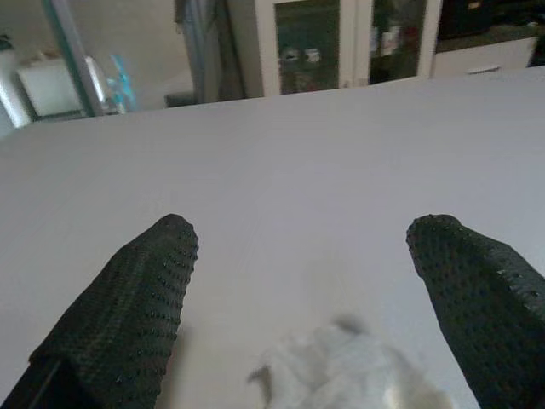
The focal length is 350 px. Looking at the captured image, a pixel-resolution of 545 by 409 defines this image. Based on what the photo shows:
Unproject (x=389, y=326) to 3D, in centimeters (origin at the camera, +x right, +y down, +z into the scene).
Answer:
(5.0, 5.3, 14.6)

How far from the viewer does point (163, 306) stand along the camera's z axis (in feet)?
0.251

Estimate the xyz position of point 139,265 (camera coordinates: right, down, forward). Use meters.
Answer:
(-0.027, 0.013, 0.069)

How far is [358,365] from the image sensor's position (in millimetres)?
131

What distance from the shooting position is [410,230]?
0.342 feet

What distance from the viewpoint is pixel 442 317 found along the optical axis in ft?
0.283

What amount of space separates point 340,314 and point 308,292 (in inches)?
0.78

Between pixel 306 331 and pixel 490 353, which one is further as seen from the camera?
pixel 306 331

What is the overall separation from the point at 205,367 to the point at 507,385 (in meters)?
0.109

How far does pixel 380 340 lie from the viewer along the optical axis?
5.53 inches

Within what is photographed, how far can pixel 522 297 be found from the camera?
0.061 meters

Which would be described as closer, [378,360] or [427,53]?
[378,360]

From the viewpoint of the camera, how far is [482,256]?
0.072m

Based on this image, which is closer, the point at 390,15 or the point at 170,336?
the point at 170,336

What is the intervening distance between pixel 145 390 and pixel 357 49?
4.042 feet

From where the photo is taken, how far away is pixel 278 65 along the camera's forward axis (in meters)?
1.078

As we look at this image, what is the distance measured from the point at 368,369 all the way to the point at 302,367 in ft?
0.082

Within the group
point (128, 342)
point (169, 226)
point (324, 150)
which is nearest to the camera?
point (128, 342)

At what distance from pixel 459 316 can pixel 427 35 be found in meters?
1.365

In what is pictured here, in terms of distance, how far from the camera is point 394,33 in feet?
3.967

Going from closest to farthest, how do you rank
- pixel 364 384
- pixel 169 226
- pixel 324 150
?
pixel 169 226 < pixel 364 384 < pixel 324 150

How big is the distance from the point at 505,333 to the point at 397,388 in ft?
0.236

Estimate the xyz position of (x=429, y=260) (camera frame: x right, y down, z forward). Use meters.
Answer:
(0.042, 0.016, 0.092)
